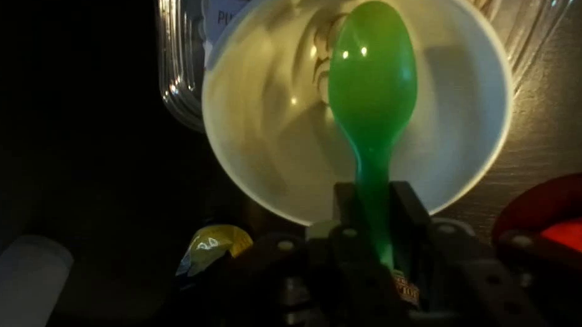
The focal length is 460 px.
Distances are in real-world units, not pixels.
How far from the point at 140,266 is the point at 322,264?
40.1 cm

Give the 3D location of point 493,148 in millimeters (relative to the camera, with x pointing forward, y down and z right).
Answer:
(169, -6, 75)

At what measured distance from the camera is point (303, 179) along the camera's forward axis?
0.213 m

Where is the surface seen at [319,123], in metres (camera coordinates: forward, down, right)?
(0.223, -0.020, 0.014)

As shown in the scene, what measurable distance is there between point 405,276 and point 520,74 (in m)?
0.203

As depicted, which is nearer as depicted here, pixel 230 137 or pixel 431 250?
pixel 431 250

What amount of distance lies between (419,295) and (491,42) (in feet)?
0.274

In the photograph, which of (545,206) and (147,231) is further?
(147,231)

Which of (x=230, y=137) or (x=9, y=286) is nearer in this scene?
(x=230, y=137)

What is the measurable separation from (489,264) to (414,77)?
0.257 ft

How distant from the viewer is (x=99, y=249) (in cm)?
46.6

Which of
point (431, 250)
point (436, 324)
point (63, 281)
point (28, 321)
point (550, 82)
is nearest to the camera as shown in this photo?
point (436, 324)

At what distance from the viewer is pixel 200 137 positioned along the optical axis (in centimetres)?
35.6

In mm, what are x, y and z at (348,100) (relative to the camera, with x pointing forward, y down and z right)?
(162, -22, 20)

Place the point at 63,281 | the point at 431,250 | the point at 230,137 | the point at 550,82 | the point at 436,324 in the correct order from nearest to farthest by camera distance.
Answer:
the point at 436,324
the point at 431,250
the point at 230,137
the point at 550,82
the point at 63,281

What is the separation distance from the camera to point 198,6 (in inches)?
8.72

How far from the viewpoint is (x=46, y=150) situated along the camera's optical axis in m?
0.385

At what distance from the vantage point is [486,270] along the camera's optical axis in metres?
0.101

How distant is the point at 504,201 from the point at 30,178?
0.405 metres

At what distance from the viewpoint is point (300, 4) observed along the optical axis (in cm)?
16.9

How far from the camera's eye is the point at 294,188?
0.687 feet

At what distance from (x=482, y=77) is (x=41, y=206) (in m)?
0.413

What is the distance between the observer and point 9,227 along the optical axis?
459 mm
